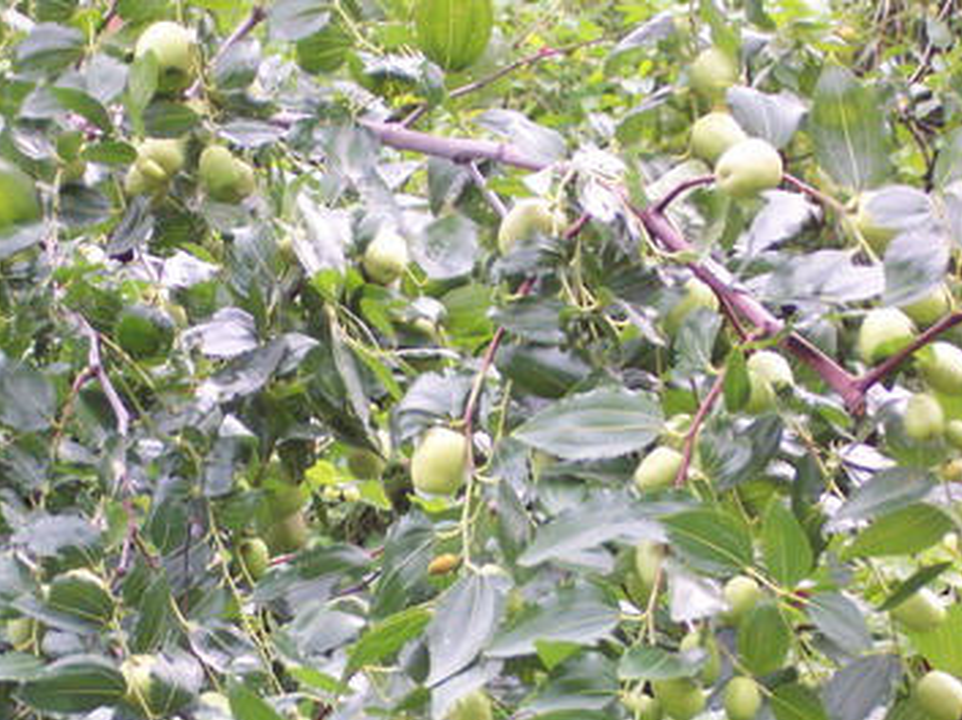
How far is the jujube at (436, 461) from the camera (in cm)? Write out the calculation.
Edges: (439, 427), (439, 496)
Actual span ≈ 3.0 cm
Apparent span = 496 - 427 = 69 px
Focal length ≈ 5180 px
Depth = focal length × actual span / apparent span = 5180 × 3.0 / 69 = 225.2 cm
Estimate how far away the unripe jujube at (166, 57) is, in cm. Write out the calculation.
Edges: (166, 20), (166, 94)
Actual span ≈ 3.1 cm
Apparent span = 94 - 20 = 74 px
Depth = focal length × actual span / apparent span = 5180 × 3.1 / 74 = 217.0 cm
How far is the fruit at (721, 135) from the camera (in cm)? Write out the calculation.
Edges: (692, 154), (734, 118)
Actual span ≈ 2.4 cm
Apparent span = √((734 - 692)² + (154 - 118)²) = 55 px
Depth = focal length × actual span / apparent span = 5180 × 2.4 / 55 = 226.0 cm
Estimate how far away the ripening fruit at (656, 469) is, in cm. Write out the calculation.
Edges: (635, 469), (681, 469)
Actual span ≈ 2.0 cm
Apparent span = 681 - 635 = 46 px
Depth = focal length × actual span / apparent span = 5180 × 2.0 / 46 = 225.2 cm
